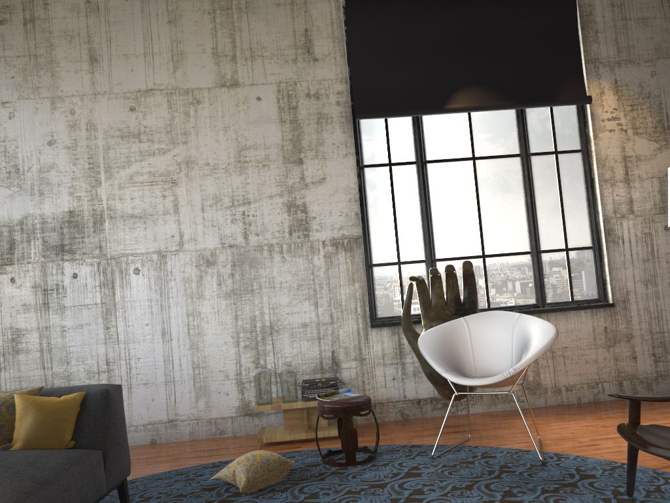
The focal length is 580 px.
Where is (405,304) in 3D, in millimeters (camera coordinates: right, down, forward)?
(642, 307, 5245)

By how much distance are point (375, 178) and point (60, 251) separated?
10.6 feet

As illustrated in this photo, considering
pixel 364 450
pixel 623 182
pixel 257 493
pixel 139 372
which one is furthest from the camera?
pixel 623 182

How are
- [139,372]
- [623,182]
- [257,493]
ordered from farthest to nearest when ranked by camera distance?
[623,182]
[139,372]
[257,493]

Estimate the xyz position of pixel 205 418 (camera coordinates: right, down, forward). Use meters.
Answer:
(-1.28, 1.45, 5.69)

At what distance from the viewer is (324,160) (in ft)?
19.4

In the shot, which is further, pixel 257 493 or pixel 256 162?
pixel 256 162

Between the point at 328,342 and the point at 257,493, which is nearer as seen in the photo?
the point at 257,493

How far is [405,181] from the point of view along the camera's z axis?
6057 mm

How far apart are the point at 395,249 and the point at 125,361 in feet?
9.57

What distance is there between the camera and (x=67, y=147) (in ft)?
19.1

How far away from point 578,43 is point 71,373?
617 cm

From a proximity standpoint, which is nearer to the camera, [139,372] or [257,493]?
[257,493]

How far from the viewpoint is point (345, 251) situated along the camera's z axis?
19.3ft

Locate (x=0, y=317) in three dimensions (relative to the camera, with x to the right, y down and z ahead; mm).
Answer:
(-3270, 460, 5667)

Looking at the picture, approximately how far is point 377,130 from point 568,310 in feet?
8.84

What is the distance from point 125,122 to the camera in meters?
5.86

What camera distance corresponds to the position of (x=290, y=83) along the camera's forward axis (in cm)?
596

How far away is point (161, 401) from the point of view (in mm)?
5684

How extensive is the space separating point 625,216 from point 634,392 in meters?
1.81

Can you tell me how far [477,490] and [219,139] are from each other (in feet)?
13.5

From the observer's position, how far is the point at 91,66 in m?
5.88

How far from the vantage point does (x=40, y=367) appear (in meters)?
5.65
